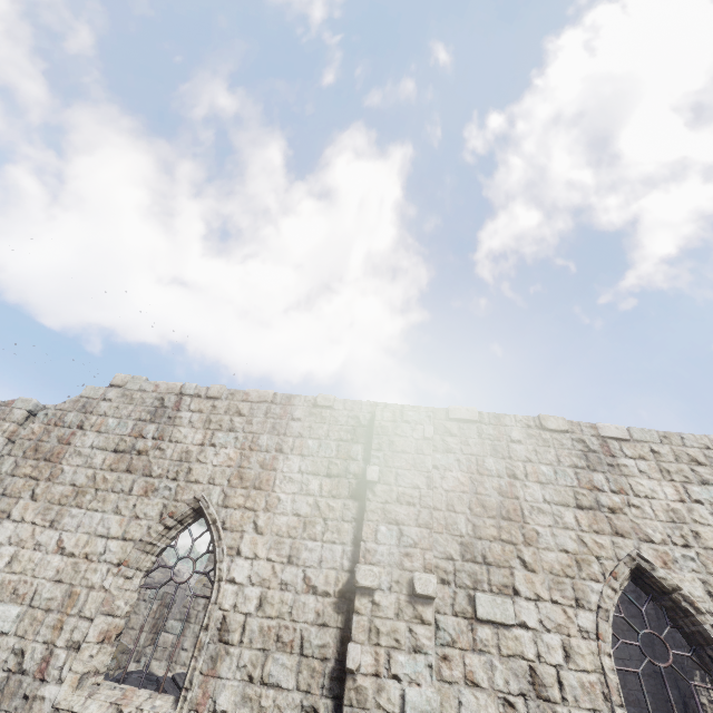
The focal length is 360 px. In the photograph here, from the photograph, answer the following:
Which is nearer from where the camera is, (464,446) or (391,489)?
(391,489)

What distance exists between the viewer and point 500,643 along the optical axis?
5.65 m

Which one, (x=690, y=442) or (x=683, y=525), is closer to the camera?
(x=683, y=525)

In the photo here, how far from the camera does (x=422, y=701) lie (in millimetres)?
4977

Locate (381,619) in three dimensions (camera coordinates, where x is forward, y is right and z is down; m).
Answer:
(5.69, 0.40, 4.21)

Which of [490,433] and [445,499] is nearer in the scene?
[445,499]

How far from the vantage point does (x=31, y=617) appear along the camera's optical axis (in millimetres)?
6242

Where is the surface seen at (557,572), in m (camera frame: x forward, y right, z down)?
(6.26, 3.53, 3.78)

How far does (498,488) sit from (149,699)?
6.93 metres

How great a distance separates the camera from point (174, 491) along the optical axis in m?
7.55

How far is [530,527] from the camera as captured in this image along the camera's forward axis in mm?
6738

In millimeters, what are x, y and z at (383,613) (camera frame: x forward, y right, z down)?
(5746, 440, 4139)

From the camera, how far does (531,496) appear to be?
7.11m

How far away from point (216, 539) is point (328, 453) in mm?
2685

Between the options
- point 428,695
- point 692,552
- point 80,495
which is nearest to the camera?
point 428,695

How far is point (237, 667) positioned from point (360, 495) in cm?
330

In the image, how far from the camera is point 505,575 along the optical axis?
6246mm

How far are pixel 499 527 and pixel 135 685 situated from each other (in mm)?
12286

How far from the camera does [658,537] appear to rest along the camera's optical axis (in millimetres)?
6547

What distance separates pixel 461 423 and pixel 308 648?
5.15 meters

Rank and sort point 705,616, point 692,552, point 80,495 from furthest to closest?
point 80,495, point 692,552, point 705,616

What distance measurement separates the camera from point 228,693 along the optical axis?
216 inches

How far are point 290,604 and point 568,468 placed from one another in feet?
19.8
